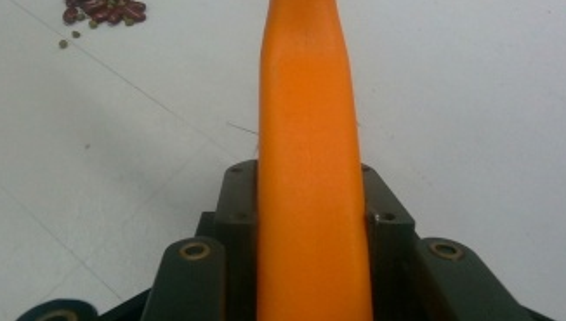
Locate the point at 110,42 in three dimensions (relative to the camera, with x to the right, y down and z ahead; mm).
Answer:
(-116, -79, 248)

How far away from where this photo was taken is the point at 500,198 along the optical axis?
0.219m

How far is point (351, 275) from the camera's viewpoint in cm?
7.5

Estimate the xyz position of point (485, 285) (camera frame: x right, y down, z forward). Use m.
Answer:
(0.033, 0.021, 0.063)

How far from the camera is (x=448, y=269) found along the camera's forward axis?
0.067m

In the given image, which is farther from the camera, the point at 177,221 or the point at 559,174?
the point at 559,174

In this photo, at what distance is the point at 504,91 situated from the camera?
263mm

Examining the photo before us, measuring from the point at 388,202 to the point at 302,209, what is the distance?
2.0cm

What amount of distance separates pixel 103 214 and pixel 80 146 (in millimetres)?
45

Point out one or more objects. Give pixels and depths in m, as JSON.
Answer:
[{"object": "handle", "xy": [311, 92], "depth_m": 0.093}]

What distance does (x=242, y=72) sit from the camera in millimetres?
247

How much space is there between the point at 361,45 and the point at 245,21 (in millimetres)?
85

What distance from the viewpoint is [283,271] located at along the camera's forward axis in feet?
0.246

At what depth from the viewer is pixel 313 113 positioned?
9.1cm

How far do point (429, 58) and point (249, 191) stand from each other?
0.227 m

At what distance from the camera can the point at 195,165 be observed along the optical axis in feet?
0.681

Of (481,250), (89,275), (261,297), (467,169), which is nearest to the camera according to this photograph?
(261,297)

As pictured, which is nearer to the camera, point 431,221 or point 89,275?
point 89,275
